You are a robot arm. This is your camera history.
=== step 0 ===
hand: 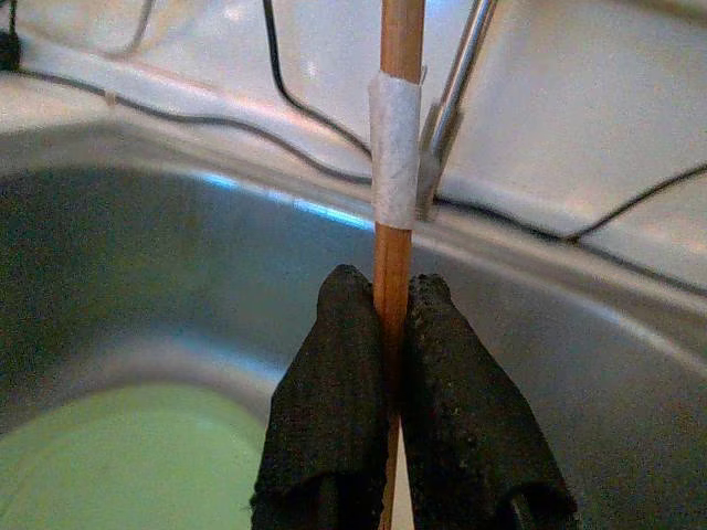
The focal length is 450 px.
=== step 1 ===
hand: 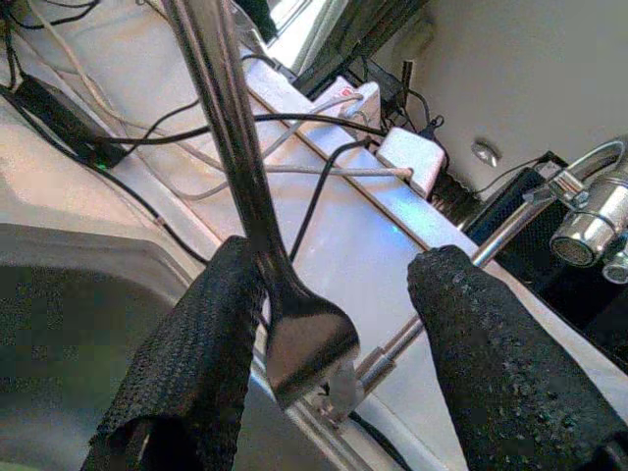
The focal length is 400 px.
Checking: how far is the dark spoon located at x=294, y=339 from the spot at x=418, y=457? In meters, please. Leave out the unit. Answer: 0.398
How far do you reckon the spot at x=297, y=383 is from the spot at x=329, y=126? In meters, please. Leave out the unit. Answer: 0.381
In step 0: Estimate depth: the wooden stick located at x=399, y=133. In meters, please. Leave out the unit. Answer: 0.079
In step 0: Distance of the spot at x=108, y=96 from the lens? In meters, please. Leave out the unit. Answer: 0.404
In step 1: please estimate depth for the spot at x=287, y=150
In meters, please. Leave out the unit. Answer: 0.462
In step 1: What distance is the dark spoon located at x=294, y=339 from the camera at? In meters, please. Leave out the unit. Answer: 0.105
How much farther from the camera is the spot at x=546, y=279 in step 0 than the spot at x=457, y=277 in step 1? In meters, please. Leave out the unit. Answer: 0.239
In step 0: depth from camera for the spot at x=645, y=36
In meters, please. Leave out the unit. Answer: 0.332
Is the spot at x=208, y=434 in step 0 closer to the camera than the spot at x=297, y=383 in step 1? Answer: no
